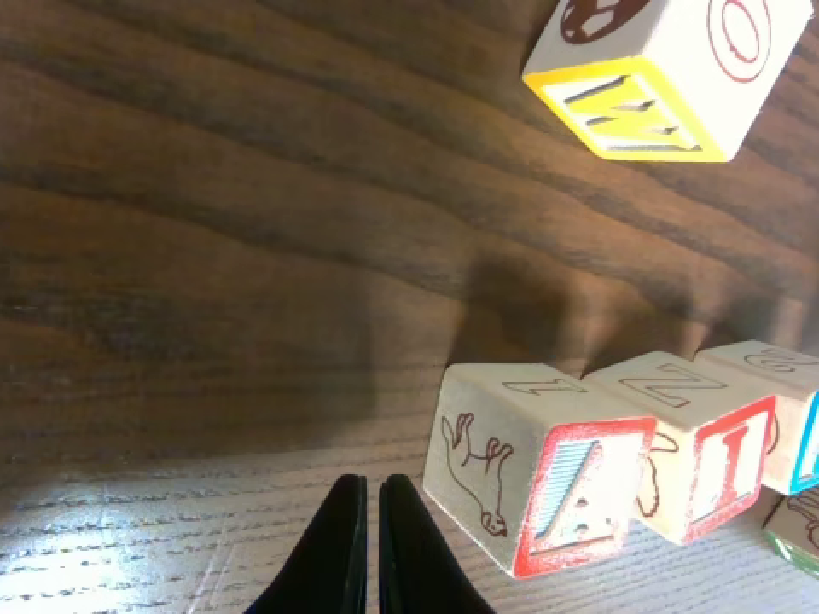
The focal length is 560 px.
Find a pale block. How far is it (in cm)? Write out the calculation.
Pixel: (703, 468)
Edge pixels: (664, 354), (729, 519)
Size in pixels = sqrt((729 - 664)^2 + (519 - 354)^2) = 177 px
Actual size ≈ 4.0 cm
Depth = focal length * actual size / size in pixels = 560 * 4.0 / 177 = 12.7 cm
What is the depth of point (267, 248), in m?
0.093
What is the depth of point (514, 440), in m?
0.096
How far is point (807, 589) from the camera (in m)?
0.243
